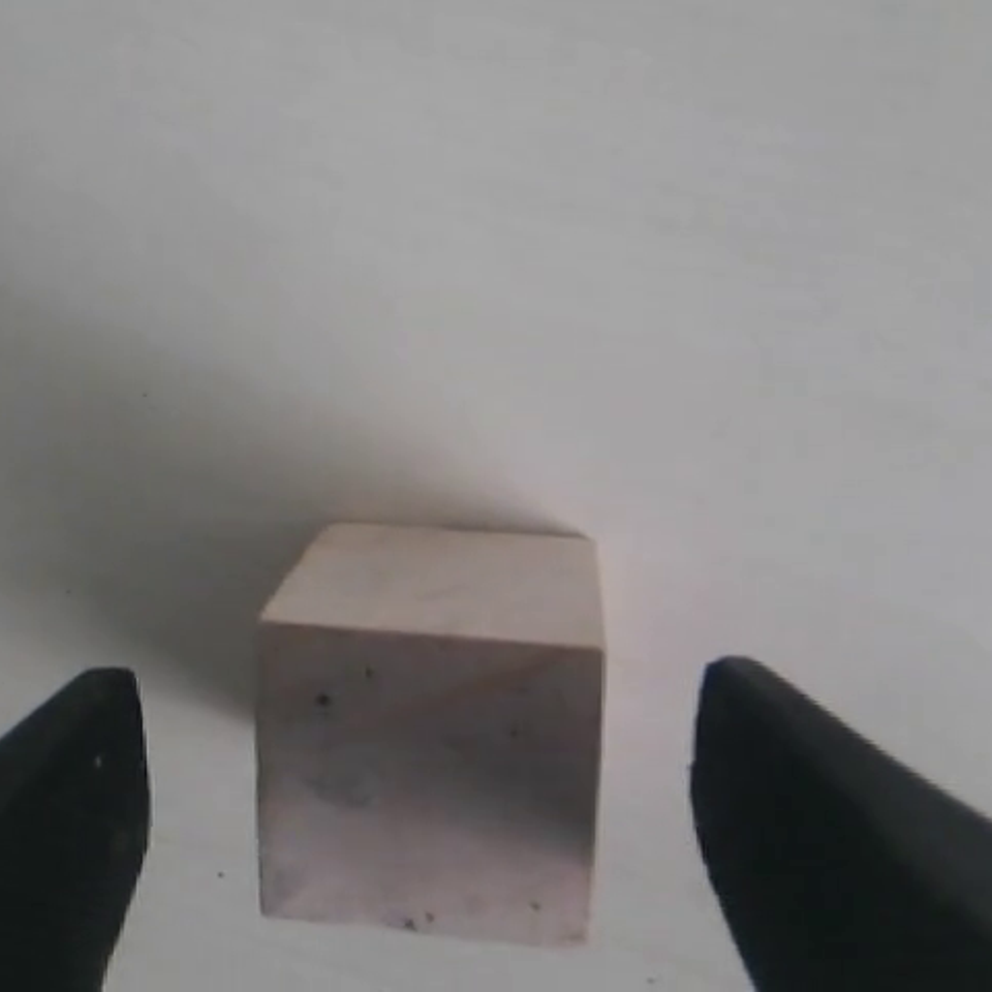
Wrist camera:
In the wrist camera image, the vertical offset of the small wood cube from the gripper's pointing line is 0.6 cm up.
